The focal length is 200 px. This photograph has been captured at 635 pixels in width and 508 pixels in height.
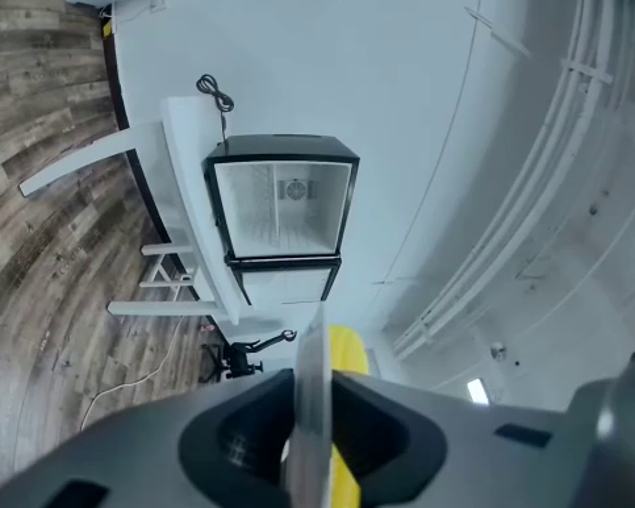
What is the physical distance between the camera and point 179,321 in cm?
148.9

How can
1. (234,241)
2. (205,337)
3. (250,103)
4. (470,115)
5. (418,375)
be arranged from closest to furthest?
1. (234,241)
2. (250,103)
3. (470,115)
4. (205,337)
5. (418,375)

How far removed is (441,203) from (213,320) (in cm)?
278.9

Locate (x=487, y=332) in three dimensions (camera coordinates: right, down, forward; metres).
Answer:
(2.175, 0.946, 1.957)

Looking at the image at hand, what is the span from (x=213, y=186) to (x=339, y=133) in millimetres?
916

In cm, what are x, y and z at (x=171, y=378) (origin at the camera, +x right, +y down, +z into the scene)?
(-118.3, 97.6, 119.1)

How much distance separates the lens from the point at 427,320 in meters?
2.25

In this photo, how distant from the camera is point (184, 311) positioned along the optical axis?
0.83 metres

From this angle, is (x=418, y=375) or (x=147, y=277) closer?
(x=147, y=277)

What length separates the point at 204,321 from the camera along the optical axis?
2.02 m

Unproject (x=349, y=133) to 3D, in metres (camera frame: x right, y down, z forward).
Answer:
(0.198, -0.762, 1.161)

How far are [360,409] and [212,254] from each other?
67.7 cm

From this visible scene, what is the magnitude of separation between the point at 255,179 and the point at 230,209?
18.5cm

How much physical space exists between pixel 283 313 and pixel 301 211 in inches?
68.15

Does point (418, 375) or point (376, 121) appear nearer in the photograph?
point (376, 121)

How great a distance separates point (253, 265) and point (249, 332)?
2183 mm

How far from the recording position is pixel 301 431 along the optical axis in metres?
0.09

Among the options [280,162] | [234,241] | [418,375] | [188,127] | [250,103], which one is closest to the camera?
[188,127]

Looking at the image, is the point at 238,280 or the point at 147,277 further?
the point at 147,277

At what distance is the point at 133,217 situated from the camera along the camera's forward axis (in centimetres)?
100.8

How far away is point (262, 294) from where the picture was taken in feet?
3.18

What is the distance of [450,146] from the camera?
125.8 centimetres

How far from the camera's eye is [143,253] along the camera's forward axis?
1.09 m
